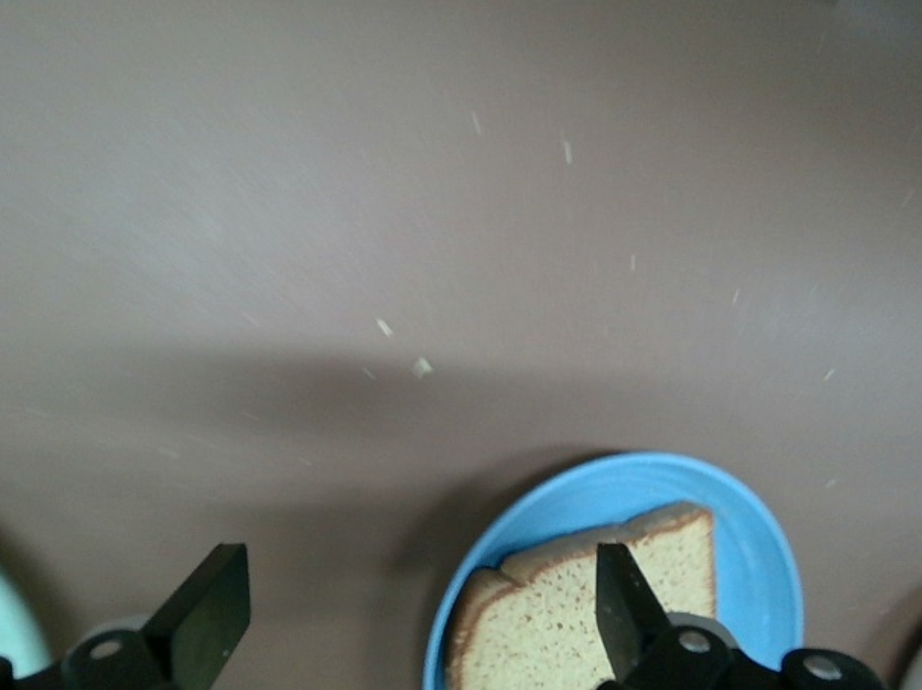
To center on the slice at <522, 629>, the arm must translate right.
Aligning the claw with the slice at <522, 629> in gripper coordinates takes 1.5 in right and 3.2 in down.
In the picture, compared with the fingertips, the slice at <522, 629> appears lower.
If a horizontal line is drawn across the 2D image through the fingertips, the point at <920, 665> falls below it.
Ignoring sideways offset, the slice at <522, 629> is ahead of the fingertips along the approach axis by 3.8 in.
